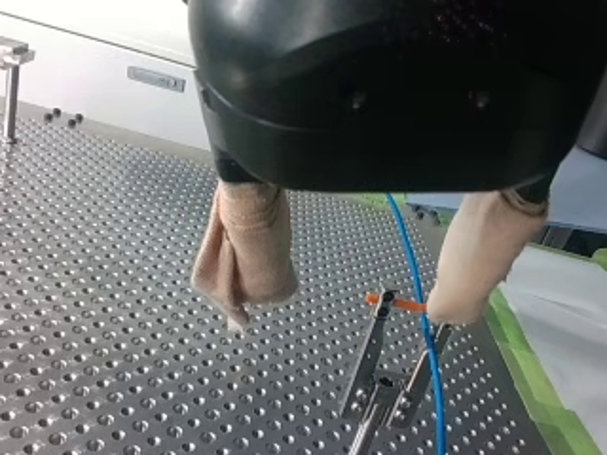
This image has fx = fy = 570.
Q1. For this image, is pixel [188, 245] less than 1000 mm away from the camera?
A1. Yes

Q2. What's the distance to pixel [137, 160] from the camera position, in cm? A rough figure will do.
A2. 74 cm

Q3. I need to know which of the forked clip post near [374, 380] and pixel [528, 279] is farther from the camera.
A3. Pixel [528, 279]

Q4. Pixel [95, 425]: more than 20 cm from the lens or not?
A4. Yes

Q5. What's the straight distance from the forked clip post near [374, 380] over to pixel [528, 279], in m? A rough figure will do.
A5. 0.58 m

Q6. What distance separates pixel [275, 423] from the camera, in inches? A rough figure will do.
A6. 15 in

